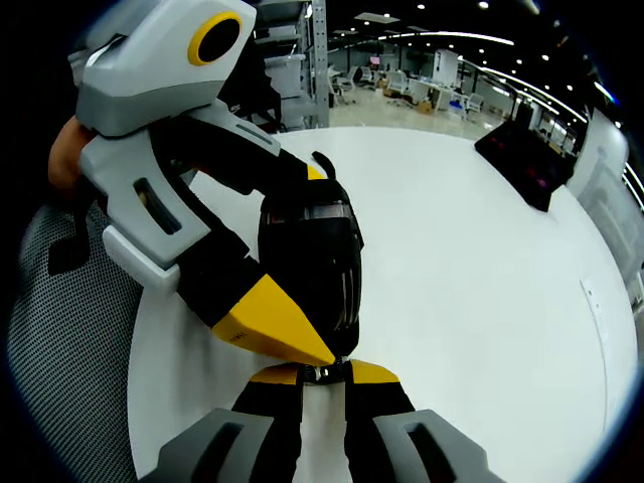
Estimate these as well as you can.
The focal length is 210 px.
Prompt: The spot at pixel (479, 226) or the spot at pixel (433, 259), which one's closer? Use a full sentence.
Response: Of the two, the spot at pixel (433, 259) and the spot at pixel (479, 226), the one nearest the camera is the spot at pixel (433, 259).

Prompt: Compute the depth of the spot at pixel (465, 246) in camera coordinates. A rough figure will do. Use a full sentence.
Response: The spot at pixel (465, 246) lies at roughly 173mm from the camera.

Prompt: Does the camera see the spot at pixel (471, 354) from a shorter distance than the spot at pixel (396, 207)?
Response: yes

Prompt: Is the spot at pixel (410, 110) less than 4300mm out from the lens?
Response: yes

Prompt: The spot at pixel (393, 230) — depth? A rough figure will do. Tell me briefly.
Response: The spot at pixel (393, 230) is at a depth of 192mm.

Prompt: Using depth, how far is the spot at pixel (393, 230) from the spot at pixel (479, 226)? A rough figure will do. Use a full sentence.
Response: A string stretched from the spot at pixel (393, 230) to the spot at pixel (479, 226) would measure 107mm.

